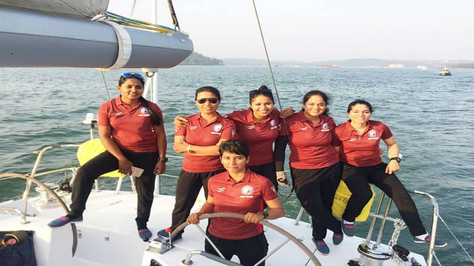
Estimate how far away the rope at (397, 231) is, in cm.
295.7
